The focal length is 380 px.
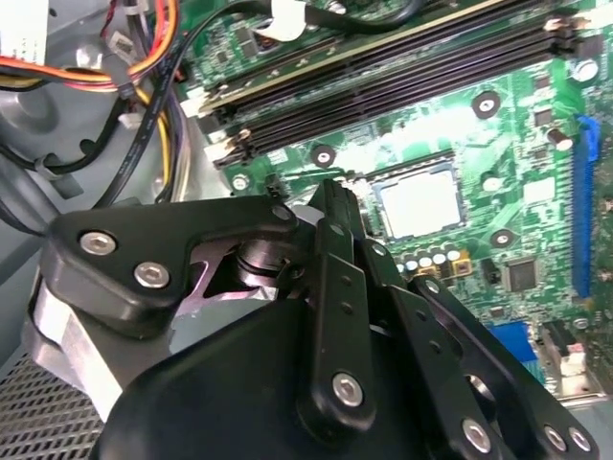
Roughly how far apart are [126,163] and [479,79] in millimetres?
158

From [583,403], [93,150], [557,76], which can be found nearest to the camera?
[557,76]

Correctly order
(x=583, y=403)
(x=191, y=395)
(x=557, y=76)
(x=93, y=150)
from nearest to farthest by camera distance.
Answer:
(x=191, y=395)
(x=557, y=76)
(x=93, y=150)
(x=583, y=403)

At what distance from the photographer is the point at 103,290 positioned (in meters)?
0.07

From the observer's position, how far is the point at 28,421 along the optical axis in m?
0.13

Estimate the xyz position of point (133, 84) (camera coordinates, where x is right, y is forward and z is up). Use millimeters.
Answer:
(-60, 131, 50)

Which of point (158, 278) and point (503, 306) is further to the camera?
point (503, 306)

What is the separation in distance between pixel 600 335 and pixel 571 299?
0.02 meters

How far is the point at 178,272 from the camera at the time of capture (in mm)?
75

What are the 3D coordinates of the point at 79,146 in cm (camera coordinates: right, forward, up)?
(-11.8, 19.7, 4.3)

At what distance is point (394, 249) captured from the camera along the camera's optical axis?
0.688 feet

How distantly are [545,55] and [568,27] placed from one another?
1.1 cm

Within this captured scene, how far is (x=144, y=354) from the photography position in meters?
0.07

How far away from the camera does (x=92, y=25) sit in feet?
0.53

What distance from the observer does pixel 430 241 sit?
20.5cm

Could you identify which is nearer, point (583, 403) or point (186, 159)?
point (186, 159)

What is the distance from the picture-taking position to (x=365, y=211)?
0.20m

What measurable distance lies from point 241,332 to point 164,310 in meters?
0.01

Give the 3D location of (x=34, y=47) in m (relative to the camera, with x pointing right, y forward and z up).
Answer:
(-0.090, 0.125, 0.060)

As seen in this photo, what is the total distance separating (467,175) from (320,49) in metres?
0.10

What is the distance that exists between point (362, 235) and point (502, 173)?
0.10m

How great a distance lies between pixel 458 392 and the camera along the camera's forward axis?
0.07 m

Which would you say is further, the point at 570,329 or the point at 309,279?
the point at 570,329
